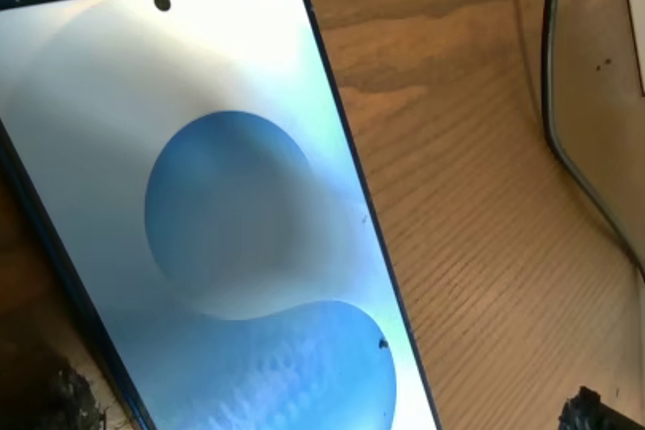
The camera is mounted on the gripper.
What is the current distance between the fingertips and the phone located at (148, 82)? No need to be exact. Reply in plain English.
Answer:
The fingertips are 74 millimeters from the phone located at (148, 82).
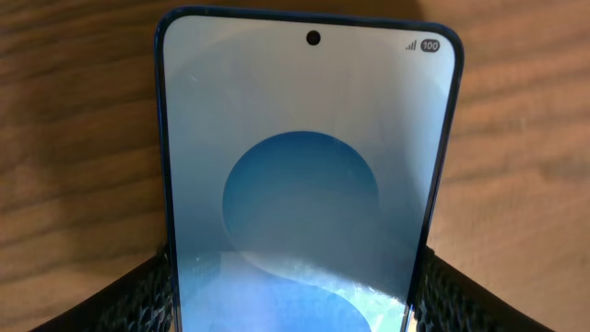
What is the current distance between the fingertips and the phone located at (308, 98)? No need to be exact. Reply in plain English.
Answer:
The fingertips are 54 millimeters from the phone located at (308, 98).
